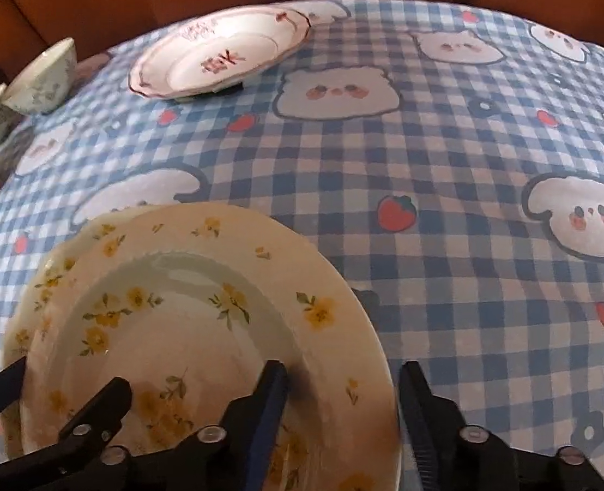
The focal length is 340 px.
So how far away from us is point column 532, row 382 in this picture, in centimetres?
Point column 532, row 382 is at a depth of 13.7cm.
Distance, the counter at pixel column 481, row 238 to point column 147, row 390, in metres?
Going straight from the counter at pixel column 481, row 238 to point column 147, row 390 covers 0.196m.
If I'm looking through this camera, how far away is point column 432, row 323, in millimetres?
Relative to the camera, point column 432, row 323 sits at a depth of 161mm.
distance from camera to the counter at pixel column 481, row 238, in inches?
From the lens, the counter at pixel column 481, row 238 is about 7.0in away.
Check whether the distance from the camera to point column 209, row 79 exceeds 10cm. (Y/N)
Y
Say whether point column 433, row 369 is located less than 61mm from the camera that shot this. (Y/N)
N
